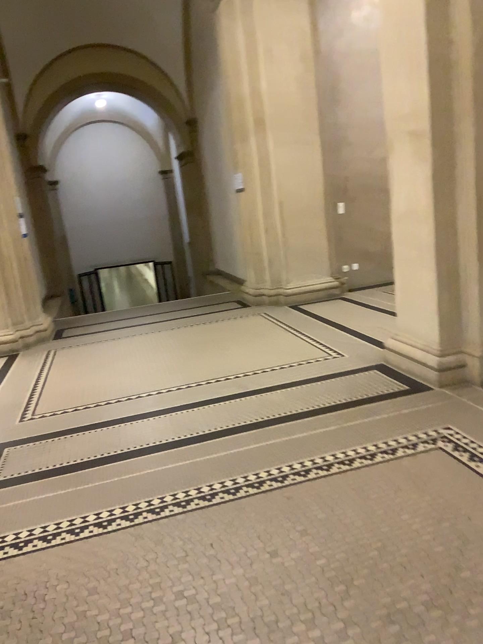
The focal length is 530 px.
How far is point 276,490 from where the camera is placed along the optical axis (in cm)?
260

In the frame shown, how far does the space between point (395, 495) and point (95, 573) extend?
1341 mm

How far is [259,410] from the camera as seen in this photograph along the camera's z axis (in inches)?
144

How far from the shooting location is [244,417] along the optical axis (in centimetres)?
357

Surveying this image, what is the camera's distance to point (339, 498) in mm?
2467

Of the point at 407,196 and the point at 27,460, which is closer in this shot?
the point at 27,460

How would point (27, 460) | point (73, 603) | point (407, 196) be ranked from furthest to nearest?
1. point (407, 196)
2. point (27, 460)
3. point (73, 603)

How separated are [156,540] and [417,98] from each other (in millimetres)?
3039

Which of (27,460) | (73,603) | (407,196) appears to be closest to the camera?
(73,603)

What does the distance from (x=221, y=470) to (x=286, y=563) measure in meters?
0.87

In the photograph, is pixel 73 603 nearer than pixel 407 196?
Yes

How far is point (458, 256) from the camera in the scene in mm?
3535

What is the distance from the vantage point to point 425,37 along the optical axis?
331 centimetres

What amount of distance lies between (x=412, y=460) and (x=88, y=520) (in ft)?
5.37

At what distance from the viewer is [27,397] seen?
4402 mm

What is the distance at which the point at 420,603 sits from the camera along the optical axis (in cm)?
179

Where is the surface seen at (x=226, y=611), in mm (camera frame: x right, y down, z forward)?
(-49, 1033, 1856)

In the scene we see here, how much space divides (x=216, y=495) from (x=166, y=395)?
1.65 metres

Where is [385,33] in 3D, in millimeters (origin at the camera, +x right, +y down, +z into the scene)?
(976, -1906, 3596)

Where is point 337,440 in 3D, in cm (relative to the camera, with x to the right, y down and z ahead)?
(56, 72, 306)

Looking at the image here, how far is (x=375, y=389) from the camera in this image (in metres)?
3.72

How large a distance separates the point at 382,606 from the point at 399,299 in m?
2.62
